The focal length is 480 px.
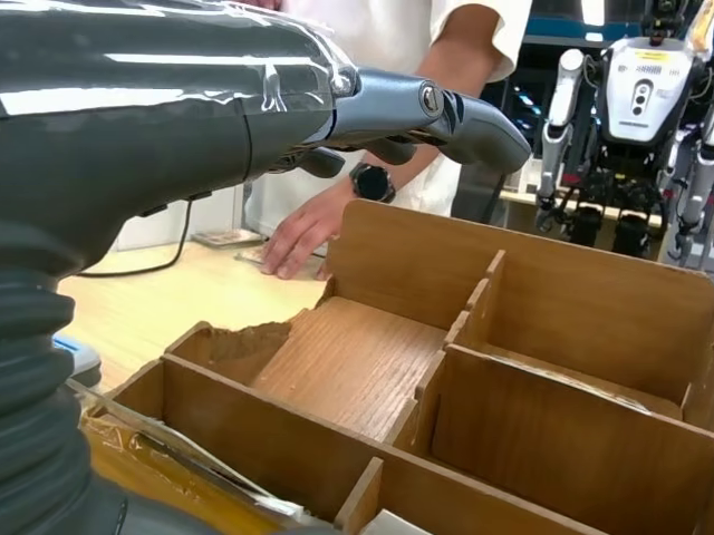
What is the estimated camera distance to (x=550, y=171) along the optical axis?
198.5 centimetres

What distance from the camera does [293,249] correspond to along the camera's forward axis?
1.896 feet

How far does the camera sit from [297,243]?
0.579 m

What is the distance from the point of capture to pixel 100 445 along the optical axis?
0.535 ft
